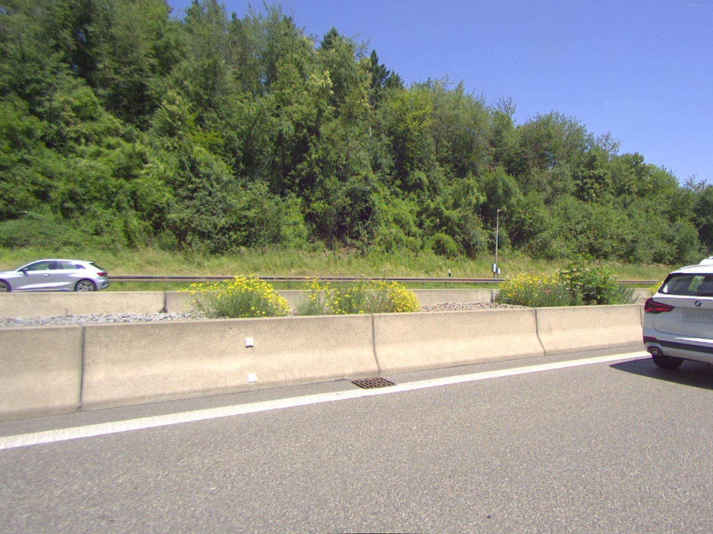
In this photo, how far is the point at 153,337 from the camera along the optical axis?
5.05 metres

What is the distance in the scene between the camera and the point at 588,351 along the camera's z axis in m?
7.90

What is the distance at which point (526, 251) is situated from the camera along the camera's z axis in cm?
4706

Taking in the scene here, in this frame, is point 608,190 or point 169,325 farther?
point 608,190

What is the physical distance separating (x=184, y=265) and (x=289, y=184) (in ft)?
49.4

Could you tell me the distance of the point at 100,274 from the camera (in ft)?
59.3

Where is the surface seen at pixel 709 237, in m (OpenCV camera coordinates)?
(61.31, -4.91, 73.17)

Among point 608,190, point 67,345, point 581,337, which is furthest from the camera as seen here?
point 608,190

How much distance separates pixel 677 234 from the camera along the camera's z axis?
63.5 metres

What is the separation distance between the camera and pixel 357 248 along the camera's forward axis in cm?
3766

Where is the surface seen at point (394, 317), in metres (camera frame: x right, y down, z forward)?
(0.57, 0.73, 6.57)

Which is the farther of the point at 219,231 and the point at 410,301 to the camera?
the point at 219,231

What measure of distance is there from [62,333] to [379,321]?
3792 millimetres

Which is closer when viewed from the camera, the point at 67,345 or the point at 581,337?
the point at 67,345

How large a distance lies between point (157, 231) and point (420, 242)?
70.0ft

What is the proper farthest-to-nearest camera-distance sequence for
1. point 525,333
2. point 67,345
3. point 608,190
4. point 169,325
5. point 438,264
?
1. point 608,190
2. point 438,264
3. point 525,333
4. point 169,325
5. point 67,345

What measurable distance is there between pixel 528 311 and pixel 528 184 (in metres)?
49.2

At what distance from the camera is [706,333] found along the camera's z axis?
5.07 meters

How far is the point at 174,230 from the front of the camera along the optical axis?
3308 cm

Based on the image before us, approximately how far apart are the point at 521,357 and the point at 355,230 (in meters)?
33.9

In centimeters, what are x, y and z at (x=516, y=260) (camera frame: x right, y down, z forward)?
(1541, -54, 4149)

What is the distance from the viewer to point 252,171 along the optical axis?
37.4 m

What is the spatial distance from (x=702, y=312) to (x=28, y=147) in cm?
3532
